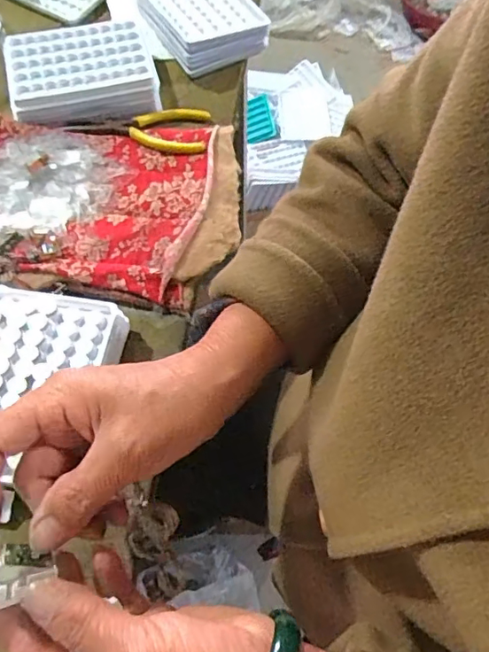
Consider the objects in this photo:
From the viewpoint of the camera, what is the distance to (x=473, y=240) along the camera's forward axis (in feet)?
0.63

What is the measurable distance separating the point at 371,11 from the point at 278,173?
3.659 ft

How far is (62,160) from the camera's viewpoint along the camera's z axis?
0.45m

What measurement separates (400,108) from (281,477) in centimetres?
27.6

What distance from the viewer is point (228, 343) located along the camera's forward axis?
0.909 ft

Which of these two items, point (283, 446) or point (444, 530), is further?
point (283, 446)

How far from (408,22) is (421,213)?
177.0cm

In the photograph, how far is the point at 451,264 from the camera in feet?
0.64

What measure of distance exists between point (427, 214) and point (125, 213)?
29.3 centimetres

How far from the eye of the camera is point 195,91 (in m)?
0.52

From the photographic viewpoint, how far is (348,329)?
1.001ft

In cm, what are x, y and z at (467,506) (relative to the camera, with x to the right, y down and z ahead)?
(8.5, 6.9, 19.2)

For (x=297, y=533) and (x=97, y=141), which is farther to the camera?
(x=97, y=141)

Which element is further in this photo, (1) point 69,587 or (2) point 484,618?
(1) point 69,587

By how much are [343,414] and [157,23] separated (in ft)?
1.55

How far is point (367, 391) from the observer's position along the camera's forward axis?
0.710ft

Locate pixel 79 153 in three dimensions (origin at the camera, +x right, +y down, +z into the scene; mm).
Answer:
(-139, -146, 454)

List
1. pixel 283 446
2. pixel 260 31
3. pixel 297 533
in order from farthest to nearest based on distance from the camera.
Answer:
pixel 260 31 > pixel 283 446 > pixel 297 533

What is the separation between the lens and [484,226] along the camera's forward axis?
0.622 ft

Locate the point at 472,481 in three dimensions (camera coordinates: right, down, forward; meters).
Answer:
(0.088, 0.060, 0.195)

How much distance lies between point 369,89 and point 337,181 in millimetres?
1522

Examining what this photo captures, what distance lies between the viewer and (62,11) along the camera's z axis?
0.56 m

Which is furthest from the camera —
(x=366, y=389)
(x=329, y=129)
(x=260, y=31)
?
(x=329, y=129)
